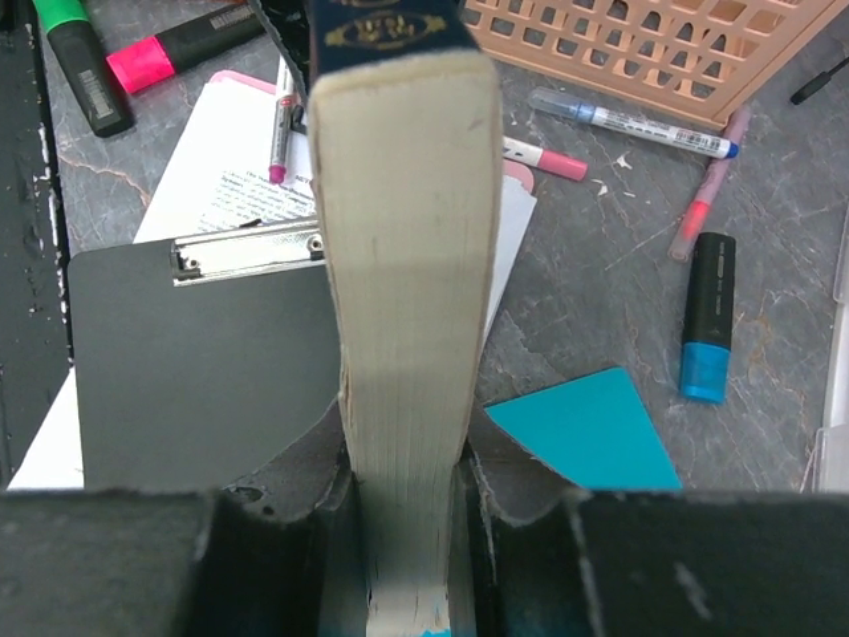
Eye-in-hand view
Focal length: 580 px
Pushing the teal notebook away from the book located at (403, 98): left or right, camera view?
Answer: right
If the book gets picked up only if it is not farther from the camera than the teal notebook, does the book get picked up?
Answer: yes
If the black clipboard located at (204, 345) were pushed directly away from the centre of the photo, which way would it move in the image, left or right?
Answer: left
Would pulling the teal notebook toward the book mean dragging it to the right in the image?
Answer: no
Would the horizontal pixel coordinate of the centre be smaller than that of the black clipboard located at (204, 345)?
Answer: no
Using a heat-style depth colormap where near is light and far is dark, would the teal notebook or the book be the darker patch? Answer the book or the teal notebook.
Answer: the teal notebook
